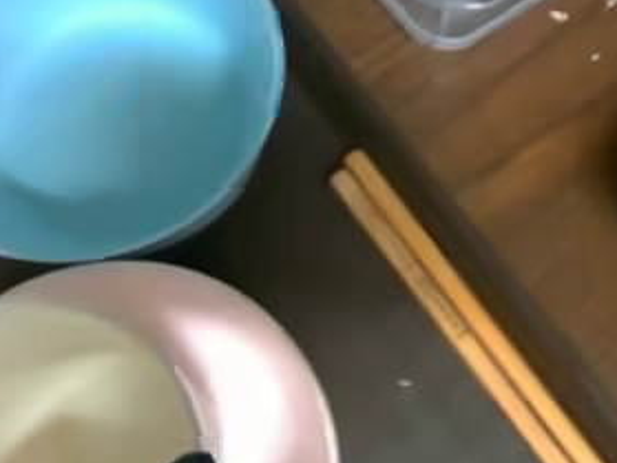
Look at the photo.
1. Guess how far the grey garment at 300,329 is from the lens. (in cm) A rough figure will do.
No grey garment visible
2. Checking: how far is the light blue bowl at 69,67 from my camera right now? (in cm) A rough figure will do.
27cm
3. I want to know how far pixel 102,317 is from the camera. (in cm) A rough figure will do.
20cm
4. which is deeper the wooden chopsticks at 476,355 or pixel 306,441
The wooden chopsticks at 476,355
